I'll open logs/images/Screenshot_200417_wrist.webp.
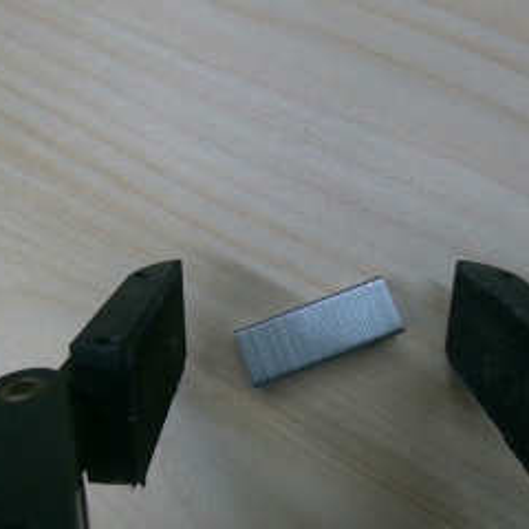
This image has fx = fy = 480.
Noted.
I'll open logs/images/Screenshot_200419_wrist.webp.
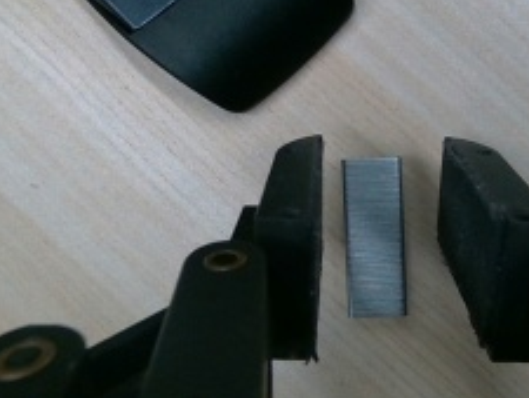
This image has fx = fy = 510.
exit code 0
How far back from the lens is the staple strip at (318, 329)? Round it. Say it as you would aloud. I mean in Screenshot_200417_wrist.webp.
ten centimetres
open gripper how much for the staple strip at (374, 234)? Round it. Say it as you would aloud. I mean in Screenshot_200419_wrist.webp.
one centimetre
